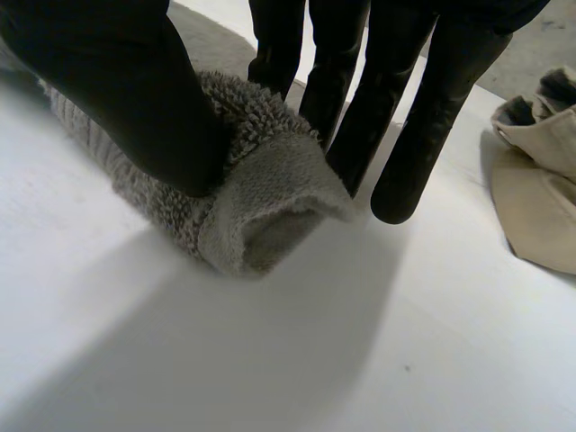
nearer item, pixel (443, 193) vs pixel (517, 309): Pixel (517, 309)
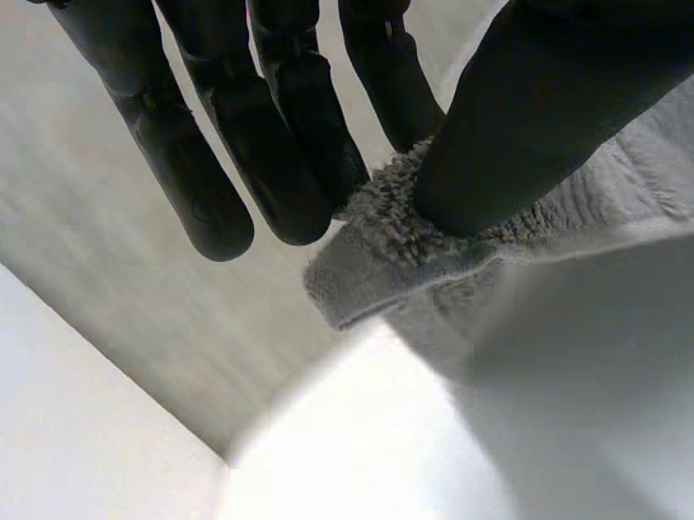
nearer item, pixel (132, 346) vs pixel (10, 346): Pixel (10, 346)
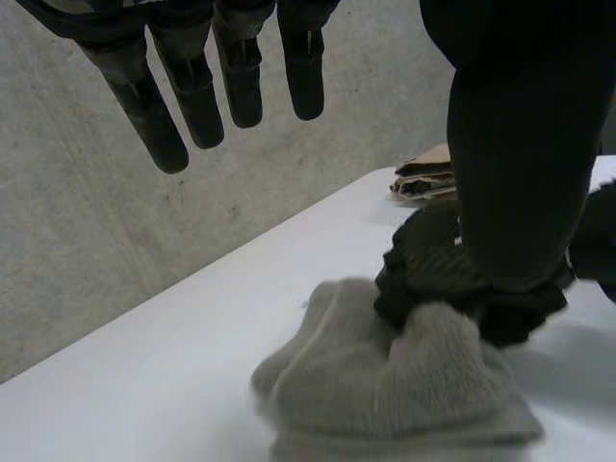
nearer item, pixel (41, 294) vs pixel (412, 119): Pixel (41, 294)
